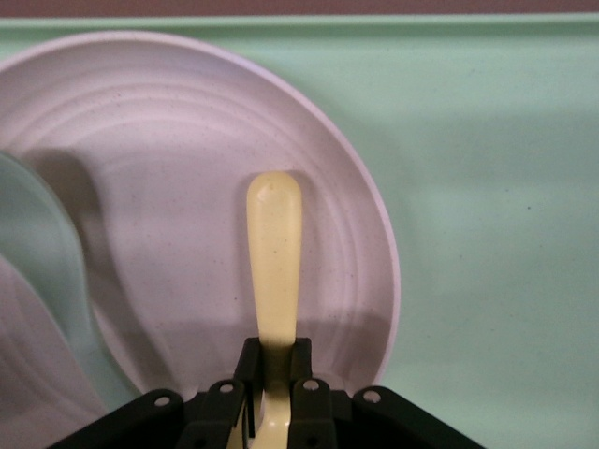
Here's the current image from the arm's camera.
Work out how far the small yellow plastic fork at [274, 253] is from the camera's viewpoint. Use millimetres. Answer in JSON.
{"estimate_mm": 143}
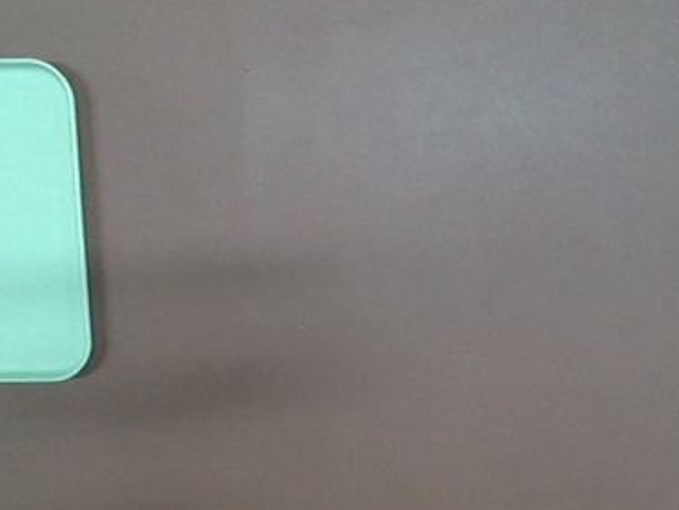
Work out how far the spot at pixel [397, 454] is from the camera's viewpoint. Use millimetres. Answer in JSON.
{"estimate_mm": 613}
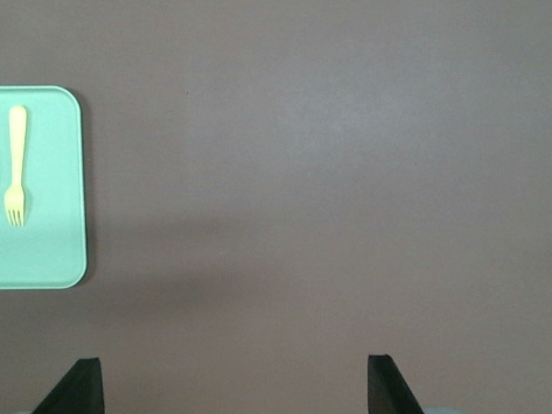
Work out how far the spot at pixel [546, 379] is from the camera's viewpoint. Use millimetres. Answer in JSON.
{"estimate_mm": 640}
